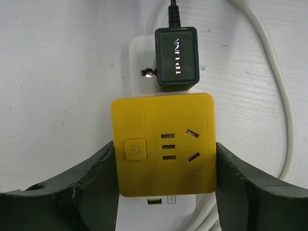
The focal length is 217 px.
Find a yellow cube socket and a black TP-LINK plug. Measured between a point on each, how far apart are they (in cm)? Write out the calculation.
Yellow cube socket: pixel (164, 143), depth ≈ 12.2 cm
Black TP-LINK plug: pixel (176, 59), depth ≈ 13.1 cm
Gap in the image plane ≈ 5.0 cm
Depth gap = 13.1 − 12.2 = 0.9 cm
Distance = √(gap in the image plane² + depth gap²) = √(5.0² + 0.9²) = 5.1 cm
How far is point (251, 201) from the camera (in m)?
0.07
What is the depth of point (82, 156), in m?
0.21
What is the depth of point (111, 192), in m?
0.11
